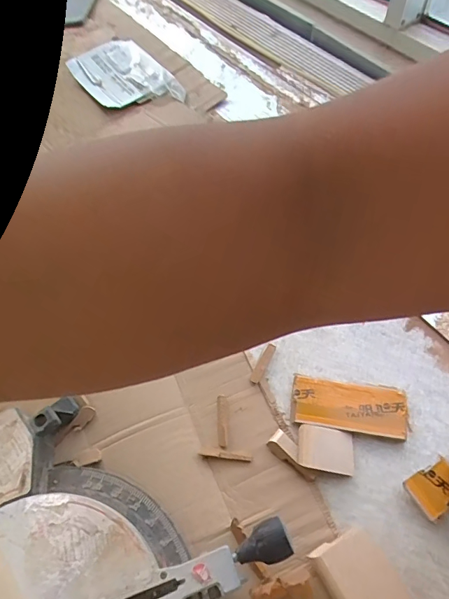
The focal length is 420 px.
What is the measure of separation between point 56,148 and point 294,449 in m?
0.704

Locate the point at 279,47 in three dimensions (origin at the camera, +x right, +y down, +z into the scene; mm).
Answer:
(126, -576, 964)

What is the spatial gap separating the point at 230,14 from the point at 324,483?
3.387ft

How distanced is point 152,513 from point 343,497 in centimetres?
22.8

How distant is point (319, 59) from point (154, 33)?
0.402 meters

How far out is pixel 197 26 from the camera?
3.296ft

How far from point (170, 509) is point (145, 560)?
0.273 feet

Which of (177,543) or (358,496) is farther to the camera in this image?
(358,496)

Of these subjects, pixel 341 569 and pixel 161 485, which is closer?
pixel 341 569

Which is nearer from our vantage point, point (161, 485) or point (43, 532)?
point (43, 532)

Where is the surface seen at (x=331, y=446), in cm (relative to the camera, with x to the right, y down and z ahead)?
(13.4, 18.4, 52.7)

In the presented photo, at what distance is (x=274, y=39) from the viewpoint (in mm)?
973

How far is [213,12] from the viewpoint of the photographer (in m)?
1.026

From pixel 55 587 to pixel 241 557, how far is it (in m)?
0.182

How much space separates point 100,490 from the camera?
18.78 inches

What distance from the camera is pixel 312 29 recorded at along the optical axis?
3.088 feet

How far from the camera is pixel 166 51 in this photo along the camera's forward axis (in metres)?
0.969

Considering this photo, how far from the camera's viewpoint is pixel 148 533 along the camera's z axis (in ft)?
1.482

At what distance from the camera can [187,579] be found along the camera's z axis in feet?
1.334

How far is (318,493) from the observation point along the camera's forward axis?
512mm

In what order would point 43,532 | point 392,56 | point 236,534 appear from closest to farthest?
1. point 43,532
2. point 236,534
3. point 392,56

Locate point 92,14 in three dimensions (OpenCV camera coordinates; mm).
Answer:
(-336, -727, 1074)

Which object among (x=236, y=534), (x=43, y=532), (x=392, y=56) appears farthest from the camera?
(x=392, y=56)
